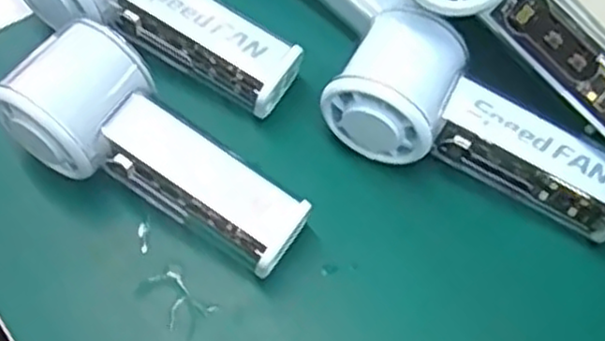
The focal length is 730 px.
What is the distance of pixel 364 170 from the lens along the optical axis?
1.279ft

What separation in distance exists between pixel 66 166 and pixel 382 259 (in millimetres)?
160

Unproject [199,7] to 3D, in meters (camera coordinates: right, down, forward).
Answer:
(-0.053, -0.084, 0.382)

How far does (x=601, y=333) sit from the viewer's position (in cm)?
35.1

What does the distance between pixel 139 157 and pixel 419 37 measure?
147 mm

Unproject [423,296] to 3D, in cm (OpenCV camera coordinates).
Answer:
(5.9, 6.1, 35.5)

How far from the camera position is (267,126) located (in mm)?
400

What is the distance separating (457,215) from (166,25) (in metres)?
0.179

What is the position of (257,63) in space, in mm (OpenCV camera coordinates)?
(-23, -54, 376)

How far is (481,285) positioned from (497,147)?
68mm

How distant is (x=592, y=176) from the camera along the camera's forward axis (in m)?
0.351

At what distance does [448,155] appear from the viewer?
0.366 meters

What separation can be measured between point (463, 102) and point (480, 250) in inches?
2.93

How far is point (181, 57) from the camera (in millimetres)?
389

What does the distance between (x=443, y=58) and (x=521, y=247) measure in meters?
0.102

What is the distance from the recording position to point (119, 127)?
0.344m

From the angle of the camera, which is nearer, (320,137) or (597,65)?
(597,65)

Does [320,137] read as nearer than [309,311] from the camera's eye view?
No

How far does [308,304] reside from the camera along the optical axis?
1.142 ft

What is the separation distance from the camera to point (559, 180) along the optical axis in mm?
352
